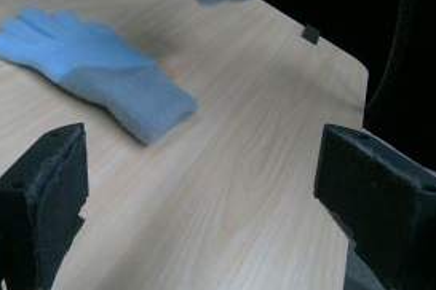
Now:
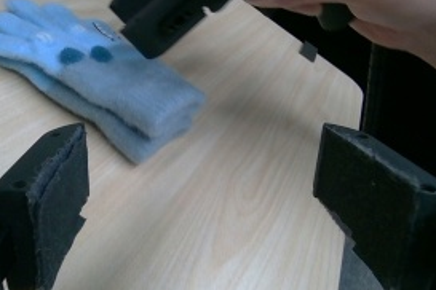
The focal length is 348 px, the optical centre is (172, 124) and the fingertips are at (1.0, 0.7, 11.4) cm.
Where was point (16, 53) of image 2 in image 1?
[29, 52]
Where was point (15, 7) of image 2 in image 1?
[25, 16]
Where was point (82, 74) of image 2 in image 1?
[90, 76]
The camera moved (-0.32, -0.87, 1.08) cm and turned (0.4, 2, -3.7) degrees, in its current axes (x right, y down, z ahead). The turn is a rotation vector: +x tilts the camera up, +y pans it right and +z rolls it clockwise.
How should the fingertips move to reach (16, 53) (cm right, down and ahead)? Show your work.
Match in image 1: (29, 52)
Lens distortion: small
Corrected for the turn = (29, 52) rotated by (-0.4, -2, 3.7) degrees = (20, 44)
Shift in y = 44 - 53 = -9 px, too small to triangulate
Estimated depth ~ 18.8 cm
Right of the camera = (x - centre x) * depth / focal length = (16 - 172) * 18.8 / 348 = -8.4 cm
Down from the camera = (y - centre y) * depth / focal length = (53 - 124) * 18.8 / 348 = -3.8 cm
Offset = (right, down, depth) - fingertips = (-8.4, -3.8, 18.8) - (1.0, 0.7, 11.4) = (-9.4, -4.5, 7.4) cm
Between the fingers? no
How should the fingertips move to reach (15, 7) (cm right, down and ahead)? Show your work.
Match in image 1: (25, 16)
Lens distortion: small
Corrected for the turn = (25, 16) rotated by (-0.4, -2, 3.7) degrees = (18, 7)
Shift in x = 18 - 15 = 3 px, too small to triangulate
Estimated depth ~ 22.2 cm
Right of the camera ~ -10.1 cm
Down from the camera ~ -7.6 cm
Offset = (right, down, depth) - fingertips = (-10.1, -7.6, 22.2) - (1.0, 0.7, 11.4) = (-11.1, -8.3, 10.8) cm
Between the fingers? no
